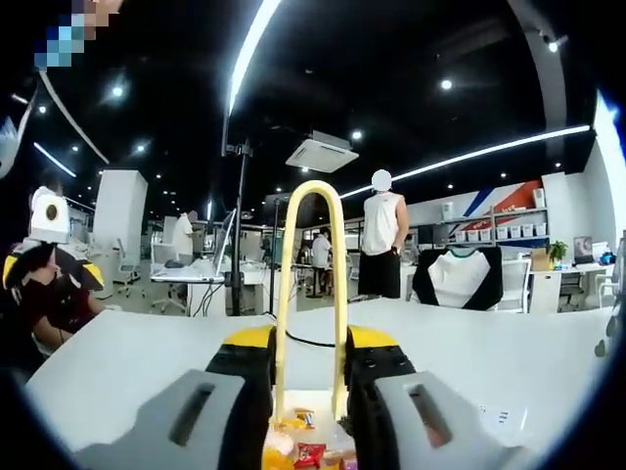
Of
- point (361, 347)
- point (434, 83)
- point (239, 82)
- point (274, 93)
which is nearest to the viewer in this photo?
point (361, 347)

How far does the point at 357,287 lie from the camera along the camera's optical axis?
375.6cm

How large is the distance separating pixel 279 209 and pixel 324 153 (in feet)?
5.178

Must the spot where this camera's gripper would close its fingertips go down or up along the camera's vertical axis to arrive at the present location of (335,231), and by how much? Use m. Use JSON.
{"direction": "up", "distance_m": 0.056}

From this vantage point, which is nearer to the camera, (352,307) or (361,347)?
(361,347)

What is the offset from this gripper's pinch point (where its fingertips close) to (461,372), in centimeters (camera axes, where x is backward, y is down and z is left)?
(-10.4, 19.6, -26.1)

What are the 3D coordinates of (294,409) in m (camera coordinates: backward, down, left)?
(-0.190, 0.223, 0.020)

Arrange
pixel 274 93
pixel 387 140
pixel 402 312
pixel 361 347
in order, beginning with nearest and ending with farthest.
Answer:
pixel 361 347, pixel 402 312, pixel 274 93, pixel 387 140

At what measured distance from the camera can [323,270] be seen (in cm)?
442.9

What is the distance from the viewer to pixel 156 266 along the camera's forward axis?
220.9 cm

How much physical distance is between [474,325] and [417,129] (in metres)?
3.208

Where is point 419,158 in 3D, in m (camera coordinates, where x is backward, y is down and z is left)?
(-3.457, -1.495, -2.138)

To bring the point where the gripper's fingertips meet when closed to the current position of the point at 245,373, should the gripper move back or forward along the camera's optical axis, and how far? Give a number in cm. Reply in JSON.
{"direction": "back", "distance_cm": 6.6}

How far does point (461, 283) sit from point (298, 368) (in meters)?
0.791

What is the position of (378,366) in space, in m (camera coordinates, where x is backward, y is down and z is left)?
(-0.066, 0.053, -0.027)

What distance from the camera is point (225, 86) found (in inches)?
77.16

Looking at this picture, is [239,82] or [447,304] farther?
[239,82]

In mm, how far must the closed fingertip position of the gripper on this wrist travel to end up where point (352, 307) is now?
725

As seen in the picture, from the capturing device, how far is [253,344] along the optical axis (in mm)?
81

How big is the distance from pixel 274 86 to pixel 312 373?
282.1 centimetres

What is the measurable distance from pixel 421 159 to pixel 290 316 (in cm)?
402.3

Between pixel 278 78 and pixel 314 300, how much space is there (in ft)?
12.469

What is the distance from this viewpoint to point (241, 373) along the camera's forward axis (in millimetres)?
61

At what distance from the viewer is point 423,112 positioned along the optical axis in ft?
7.351

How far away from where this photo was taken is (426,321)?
0.548 meters

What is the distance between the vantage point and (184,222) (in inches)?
110.30

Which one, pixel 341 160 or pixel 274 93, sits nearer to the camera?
pixel 274 93
